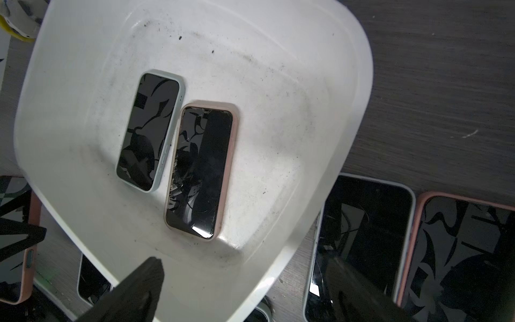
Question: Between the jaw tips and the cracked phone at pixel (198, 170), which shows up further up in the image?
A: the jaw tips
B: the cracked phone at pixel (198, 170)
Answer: B: the cracked phone at pixel (198, 170)

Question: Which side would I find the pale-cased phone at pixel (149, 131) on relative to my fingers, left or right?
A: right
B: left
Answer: B: left

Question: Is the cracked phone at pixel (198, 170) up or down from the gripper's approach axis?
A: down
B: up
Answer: A: down

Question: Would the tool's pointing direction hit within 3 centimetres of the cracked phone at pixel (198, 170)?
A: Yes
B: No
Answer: B: No

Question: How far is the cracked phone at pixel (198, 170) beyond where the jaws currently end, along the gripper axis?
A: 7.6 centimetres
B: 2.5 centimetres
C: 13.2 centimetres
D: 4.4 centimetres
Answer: C: 13.2 centimetres

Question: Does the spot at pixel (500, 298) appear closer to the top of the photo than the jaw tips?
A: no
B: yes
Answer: A: no

